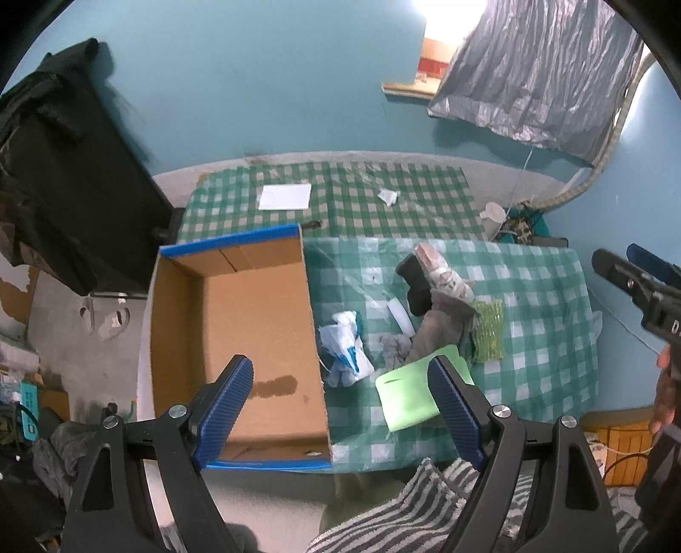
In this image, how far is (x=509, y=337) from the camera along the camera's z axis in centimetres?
40.4

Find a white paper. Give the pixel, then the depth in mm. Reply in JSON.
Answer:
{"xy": [284, 197], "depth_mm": 928}

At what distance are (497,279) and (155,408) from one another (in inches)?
24.06

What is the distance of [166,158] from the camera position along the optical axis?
33.44 inches

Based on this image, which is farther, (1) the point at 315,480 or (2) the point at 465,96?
(1) the point at 315,480

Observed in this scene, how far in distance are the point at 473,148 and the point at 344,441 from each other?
44.20 inches

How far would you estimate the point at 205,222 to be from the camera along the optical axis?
89.1 centimetres

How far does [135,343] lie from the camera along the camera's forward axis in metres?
1.06

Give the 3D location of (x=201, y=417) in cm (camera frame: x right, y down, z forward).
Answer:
(-4.6, 4.4, 7.0)

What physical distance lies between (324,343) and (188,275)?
0.28 meters

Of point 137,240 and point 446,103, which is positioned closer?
point 446,103

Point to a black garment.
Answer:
(72, 179)

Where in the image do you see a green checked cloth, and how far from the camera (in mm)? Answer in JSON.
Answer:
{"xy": [541, 323], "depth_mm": 411}

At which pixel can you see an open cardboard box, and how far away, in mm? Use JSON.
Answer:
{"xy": [238, 323], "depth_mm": 407}

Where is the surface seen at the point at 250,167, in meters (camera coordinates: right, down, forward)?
(-0.367, -0.493, 0.960)

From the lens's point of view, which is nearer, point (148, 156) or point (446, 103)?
point (446, 103)

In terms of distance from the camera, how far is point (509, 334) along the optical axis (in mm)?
406

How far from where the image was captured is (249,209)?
0.92 metres

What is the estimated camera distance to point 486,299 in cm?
43.1

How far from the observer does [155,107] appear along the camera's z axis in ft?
1.97

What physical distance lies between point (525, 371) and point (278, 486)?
86.4 cm

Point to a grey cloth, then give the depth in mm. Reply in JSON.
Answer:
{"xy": [443, 328], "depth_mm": 351}

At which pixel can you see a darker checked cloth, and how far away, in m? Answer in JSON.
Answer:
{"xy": [341, 200], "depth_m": 0.898}
